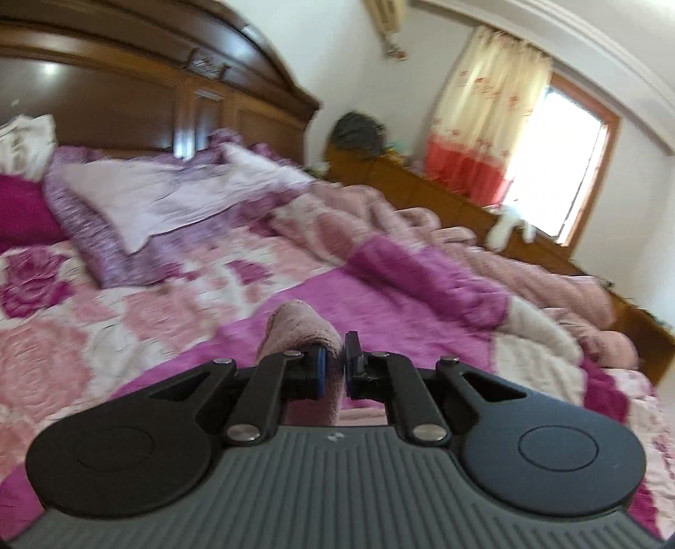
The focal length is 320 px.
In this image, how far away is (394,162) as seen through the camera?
2338 millimetres

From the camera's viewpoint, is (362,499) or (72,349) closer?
(362,499)

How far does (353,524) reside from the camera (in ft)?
0.120

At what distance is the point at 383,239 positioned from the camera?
71.3cm

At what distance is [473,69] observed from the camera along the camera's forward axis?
2.171 meters

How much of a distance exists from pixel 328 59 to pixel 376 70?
38.36 inches

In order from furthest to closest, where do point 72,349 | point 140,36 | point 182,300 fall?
point 140,36 > point 182,300 > point 72,349

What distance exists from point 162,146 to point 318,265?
638mm

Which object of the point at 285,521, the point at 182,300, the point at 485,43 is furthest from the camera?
the point at 485,43

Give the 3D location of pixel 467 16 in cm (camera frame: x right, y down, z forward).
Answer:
(119.5, -229.3, 203.4)

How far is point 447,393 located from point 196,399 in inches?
2.70

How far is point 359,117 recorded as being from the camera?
2.417 m

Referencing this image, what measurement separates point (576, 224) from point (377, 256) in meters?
2.597

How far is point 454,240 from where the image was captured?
1.157m

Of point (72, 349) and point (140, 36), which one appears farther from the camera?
point (140, 36)

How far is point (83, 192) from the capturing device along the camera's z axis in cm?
36.7

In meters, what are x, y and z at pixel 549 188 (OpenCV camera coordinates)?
(1.908, -0.689, 2.311)

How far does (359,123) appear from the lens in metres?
2.396

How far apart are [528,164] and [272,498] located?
3016 mm

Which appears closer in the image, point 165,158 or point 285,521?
point 285,521

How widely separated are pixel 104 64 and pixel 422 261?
98.9 centimetres

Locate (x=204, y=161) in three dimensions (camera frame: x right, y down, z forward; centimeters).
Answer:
(-45.1, -35.6, 96.7)

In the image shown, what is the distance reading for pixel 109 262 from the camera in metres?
0.332
